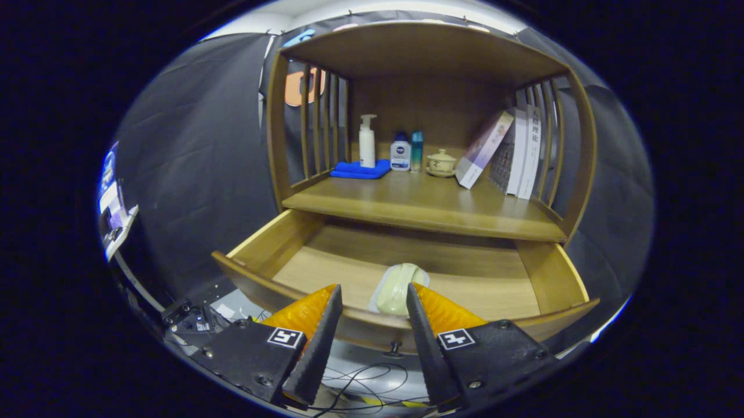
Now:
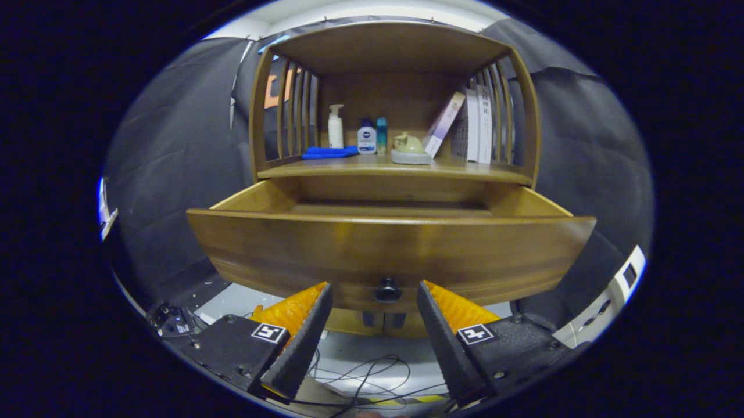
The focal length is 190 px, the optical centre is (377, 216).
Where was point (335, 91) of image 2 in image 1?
[366, 97]
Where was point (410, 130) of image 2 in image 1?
[447, 147]
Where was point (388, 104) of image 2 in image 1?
[426, 115]
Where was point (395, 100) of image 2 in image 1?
[434, 110]
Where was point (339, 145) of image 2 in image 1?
[370, 161]
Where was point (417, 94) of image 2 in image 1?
[458, 106]
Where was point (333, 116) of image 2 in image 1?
[365, 127]
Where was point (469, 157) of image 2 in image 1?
[509, 190]
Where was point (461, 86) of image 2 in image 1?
[507, 99]
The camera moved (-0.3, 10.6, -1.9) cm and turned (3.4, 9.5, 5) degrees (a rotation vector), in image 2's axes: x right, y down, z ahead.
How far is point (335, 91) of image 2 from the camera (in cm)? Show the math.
In image 1: (366, 97)
Lens distortion: too large to triangulate
Depth by eye ≈ 51.1 cm
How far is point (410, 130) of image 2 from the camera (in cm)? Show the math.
In image 1: (447, 147)
Lens distortion: too large to triangulate
Depth by eye ≈ 56.4 cm
